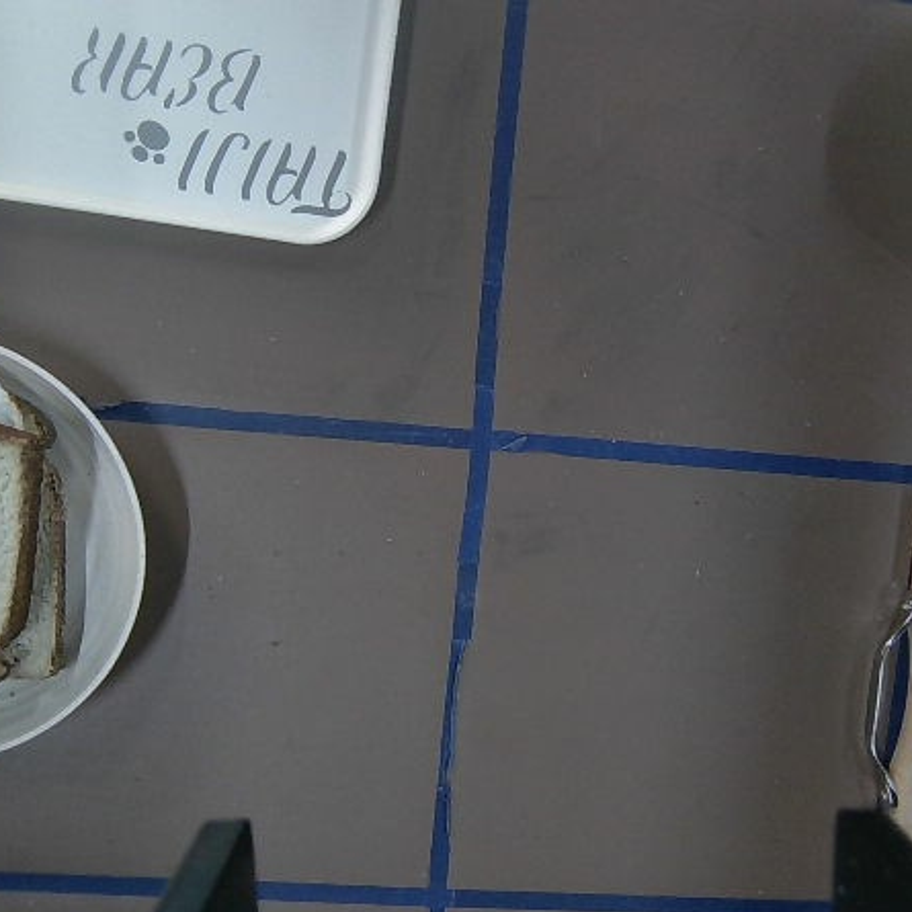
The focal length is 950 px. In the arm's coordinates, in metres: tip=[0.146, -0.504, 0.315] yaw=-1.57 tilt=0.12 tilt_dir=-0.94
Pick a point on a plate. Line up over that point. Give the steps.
Plate: at (115, 554)
Where the gripper would land: (433, 582)
Error right in the image ≈ -0.150 m
Error up in the image ≈ 0.021 m
Image right, in the arm's axes = (cos(yaw), sin(yaw)) = (cos(-1.57), sin(-1.57)) = (0.001, -1.000)
Image up, in the arm's axes = (-sin(yaw), cos(yaw)) = (1.000, 0.001)
Move = error right · image right + error up · image up = -0.150 · (0.001, -1.000) + 0.021 · (1.000, 0.001) = (0.021, 0.150) m
Goal = tip + move = (0.146, -0.504) + (0.021, 0.150) = (0.167, -0.354) m
Distance to move = √(0.021² + 0.150²) = 0.151 m
Lined up before the move (within 0.02 m)? 0.151 ≥ 0.02, so no
